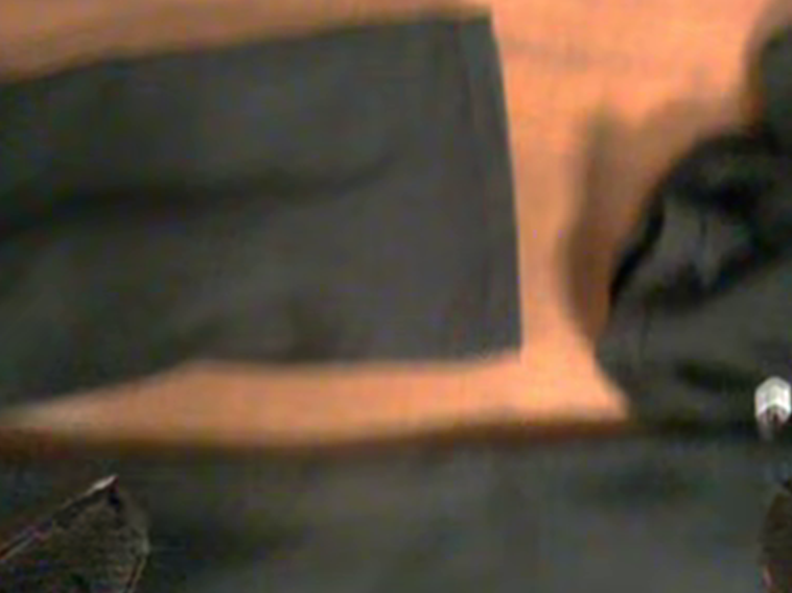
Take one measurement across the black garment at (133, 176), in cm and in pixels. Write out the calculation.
Physical span ~ 13.6 cm
Edges: (121, 62), (154, 371)
Span in pixels = sqrt((154 - 121)**2 + (371 - 62)**2) = 311 px
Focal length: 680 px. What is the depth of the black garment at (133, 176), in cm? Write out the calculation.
Distance from the camera = focal length * physical span / span in pixels = 680 * 13.6 / 311 = 29.7 cm
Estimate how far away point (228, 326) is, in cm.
29.2
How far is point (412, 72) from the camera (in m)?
0.290
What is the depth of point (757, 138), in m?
0.270
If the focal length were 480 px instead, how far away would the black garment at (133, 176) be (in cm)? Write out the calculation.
Distance from the camera = focal length * physical span / span in pixels = 480 * 13.6 / 311 = 21.0 cm
